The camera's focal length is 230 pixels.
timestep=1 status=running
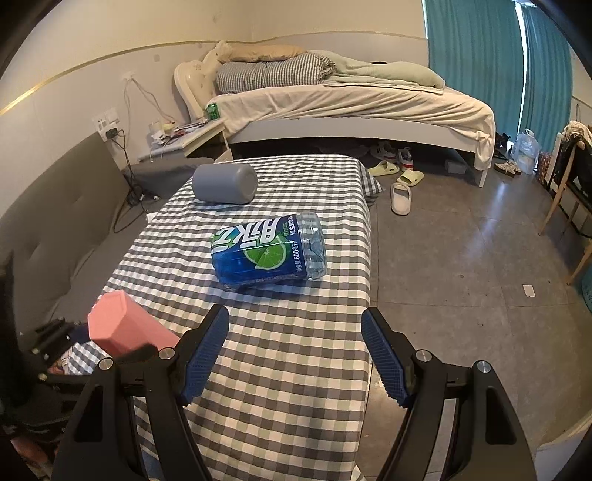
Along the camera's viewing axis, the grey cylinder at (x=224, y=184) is 34 cm out.
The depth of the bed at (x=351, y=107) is 114 cm.
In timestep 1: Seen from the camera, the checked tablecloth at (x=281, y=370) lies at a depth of 18 cm.
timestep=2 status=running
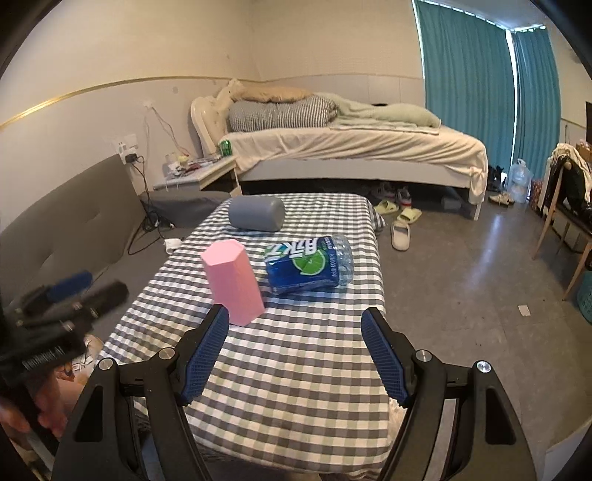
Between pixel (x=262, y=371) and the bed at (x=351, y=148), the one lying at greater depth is the bed at (x=351, y=148).
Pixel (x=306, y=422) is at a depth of 17 cm.
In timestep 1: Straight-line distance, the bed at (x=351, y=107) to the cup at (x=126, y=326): 142 cm.
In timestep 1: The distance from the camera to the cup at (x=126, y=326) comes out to 13 cm.
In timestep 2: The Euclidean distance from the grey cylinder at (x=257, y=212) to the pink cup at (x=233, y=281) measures 22 cm.
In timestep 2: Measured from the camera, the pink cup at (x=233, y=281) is 25 cm away.
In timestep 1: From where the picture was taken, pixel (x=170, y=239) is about 34 cm away.
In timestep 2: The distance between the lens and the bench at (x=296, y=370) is 22 cm.
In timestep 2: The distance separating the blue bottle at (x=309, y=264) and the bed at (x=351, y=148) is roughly 131 cm.
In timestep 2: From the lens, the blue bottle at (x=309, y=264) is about 28 cm away.
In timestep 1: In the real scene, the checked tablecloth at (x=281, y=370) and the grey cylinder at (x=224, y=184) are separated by 29 cm, point to point.
